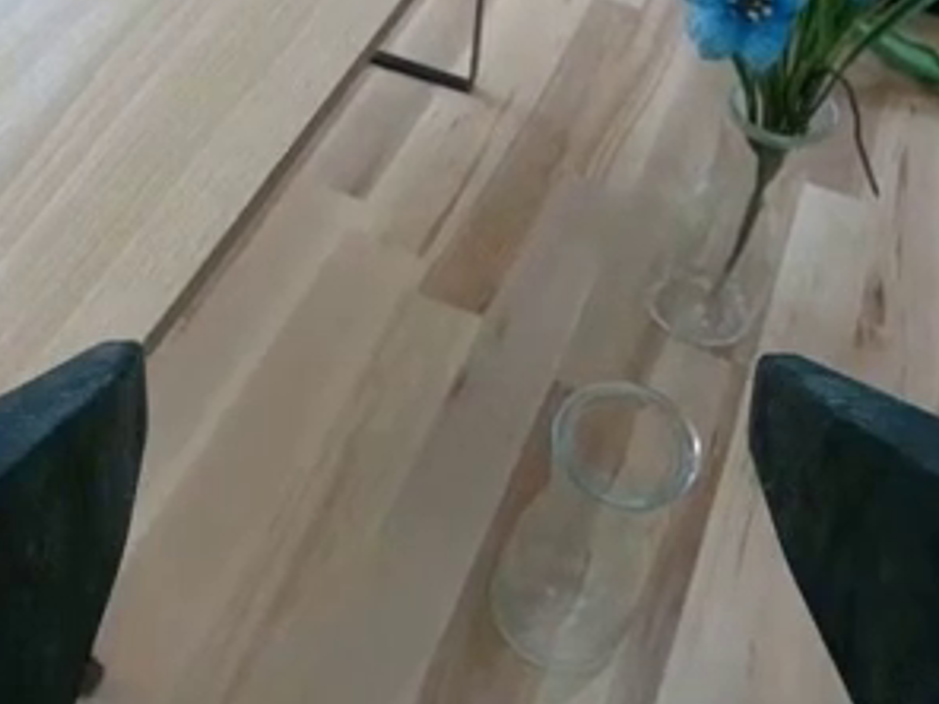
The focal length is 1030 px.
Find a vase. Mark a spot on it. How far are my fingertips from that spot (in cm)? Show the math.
Where the fingertips would meet: pixel (466, 404), depth ≈ 11.0 cm
Vase: pixel (623, 436), depth ≈ 36.0 cm
Forward = object depth - fingertip depth = 36.0 - 11.0 = 25.0 cm
Right of the fingertips ≈ 7.8 cm
Down from the fingertips ≈ 5.5 cm
Distance = sqrt(forward^2 + right^2 + down^2) = sqrt(25.0^2 + 7.8^2 + 5.5^2) = 26.8 cm
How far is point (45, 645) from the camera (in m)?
0.082
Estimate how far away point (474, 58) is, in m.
0.642
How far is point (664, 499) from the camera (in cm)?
31.8
